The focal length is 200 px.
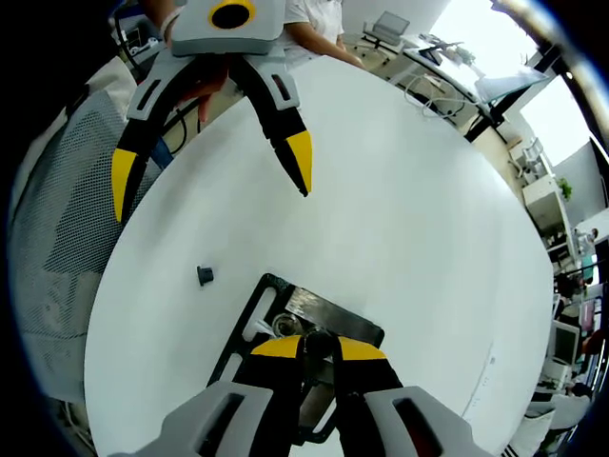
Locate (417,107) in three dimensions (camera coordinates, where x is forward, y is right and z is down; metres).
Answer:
(0.357, 0.244, -0.322)

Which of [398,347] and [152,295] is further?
[398,347]

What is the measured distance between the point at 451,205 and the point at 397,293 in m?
0.190

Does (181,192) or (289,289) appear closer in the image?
(289,289)

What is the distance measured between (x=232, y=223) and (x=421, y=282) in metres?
0.229

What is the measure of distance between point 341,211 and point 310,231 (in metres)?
0.044

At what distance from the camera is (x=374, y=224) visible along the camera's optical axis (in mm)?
230

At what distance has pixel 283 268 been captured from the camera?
19.4 cm

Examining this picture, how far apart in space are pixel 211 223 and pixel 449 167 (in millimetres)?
407

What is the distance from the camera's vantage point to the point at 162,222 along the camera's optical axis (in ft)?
0.582

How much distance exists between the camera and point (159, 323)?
0.149 m

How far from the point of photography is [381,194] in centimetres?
24.5

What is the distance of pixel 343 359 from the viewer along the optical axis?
0.264 ft

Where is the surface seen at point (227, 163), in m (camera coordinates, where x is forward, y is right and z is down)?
(0.213, -0.104, -0.094)

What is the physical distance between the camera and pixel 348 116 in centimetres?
28.1

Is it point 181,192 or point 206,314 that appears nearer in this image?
point 206,314

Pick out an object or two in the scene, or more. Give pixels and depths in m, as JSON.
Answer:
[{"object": "dark rubber stopper", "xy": [319, 344], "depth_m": 0.117}, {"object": "vise", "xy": [277, 298], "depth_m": 0.182}]

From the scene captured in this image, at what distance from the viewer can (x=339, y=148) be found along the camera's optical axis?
0.253m
